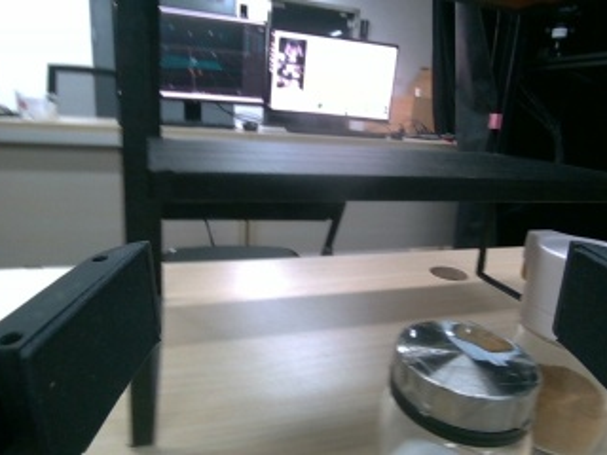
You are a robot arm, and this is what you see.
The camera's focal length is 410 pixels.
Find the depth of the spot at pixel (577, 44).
4.3 feet
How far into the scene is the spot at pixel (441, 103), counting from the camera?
6.7 feet
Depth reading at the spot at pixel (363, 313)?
1.5 feet
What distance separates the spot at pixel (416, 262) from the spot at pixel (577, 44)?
3.9 feet
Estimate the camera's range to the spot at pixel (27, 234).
4.5 feet
